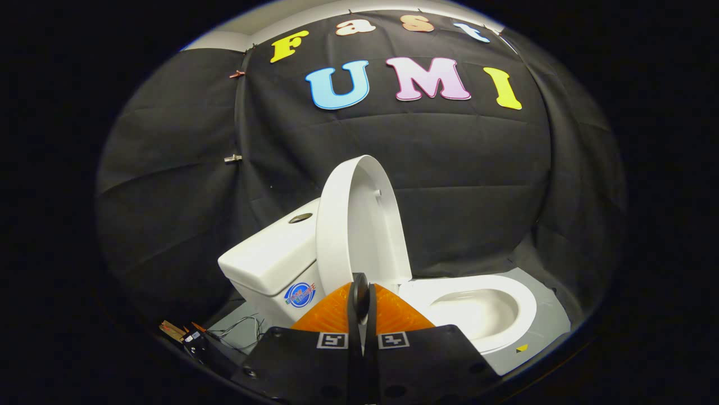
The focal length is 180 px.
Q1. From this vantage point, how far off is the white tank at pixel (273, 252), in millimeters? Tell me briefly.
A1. The camera is separated from the white tank at pixel (273, 252) by 187 mm.

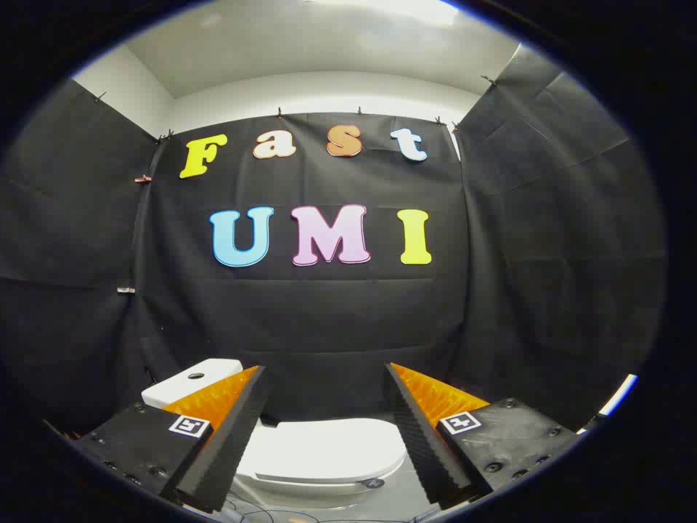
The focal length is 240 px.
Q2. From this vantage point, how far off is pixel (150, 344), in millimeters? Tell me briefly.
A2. The camera is separated from pixel (150, 344) by 834 mm.

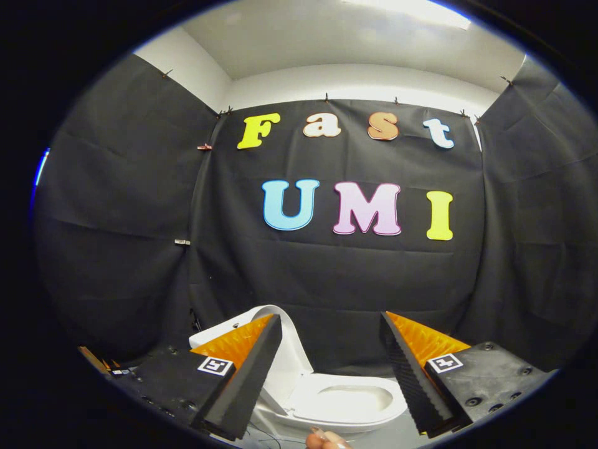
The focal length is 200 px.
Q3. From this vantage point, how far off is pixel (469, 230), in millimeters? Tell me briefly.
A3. The camera is separated from pixel (469, 230) by 847 mm.

